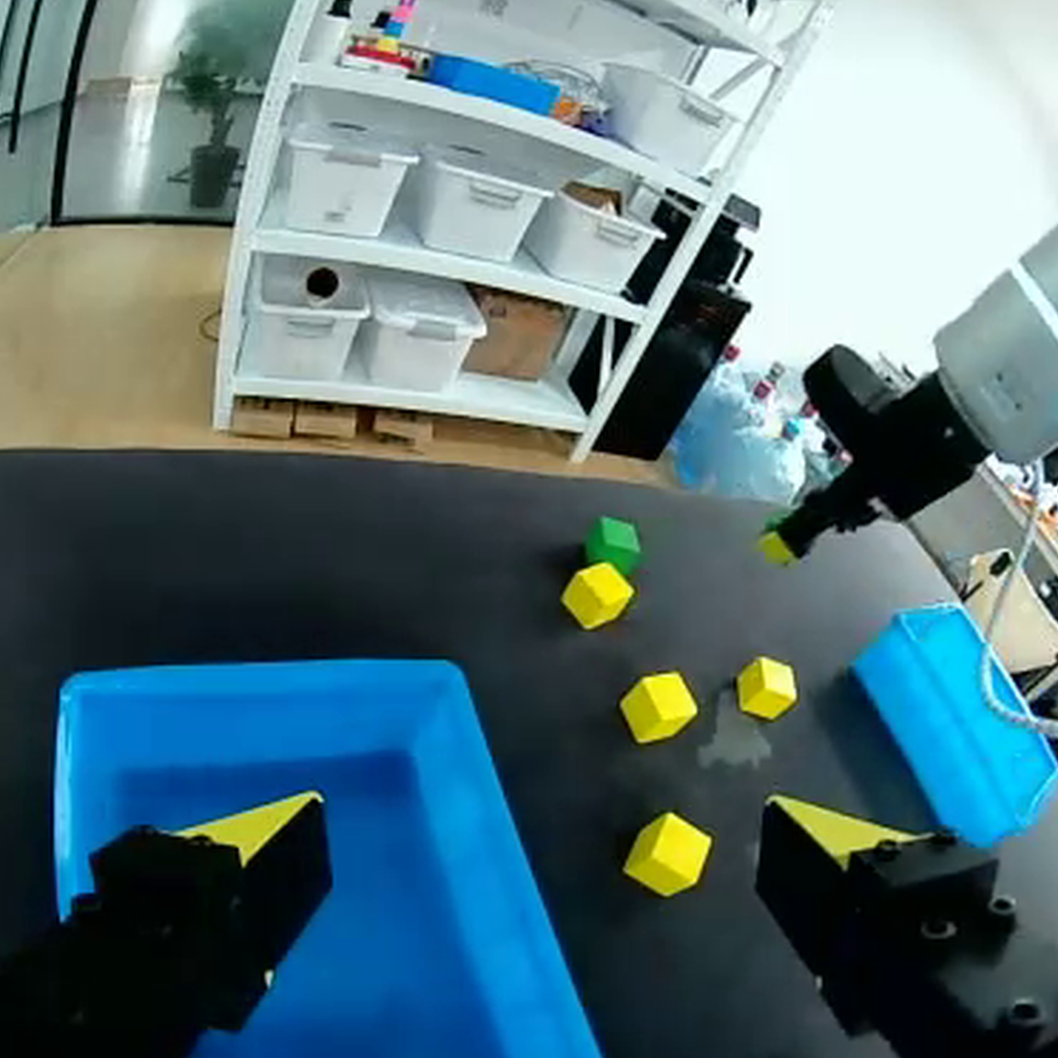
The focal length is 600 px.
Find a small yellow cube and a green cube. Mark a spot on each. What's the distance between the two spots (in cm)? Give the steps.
Small yellow cube: pixel (658, 709), depth ≈ 34.1 cm
Green cube: pixel (612, 544), depth ≈ 43.0 cm
Difference in the image plane ≈ 10.3 cm
Depth difference = 43.0 - 34.1 = 8.9 cm
Distance = √(difference in the image plane² + depth difference²) = √(10.3² + 8.9²) = 13.6 cm
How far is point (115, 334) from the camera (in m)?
1.441
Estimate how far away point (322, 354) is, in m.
1.342
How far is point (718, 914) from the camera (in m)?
0.292
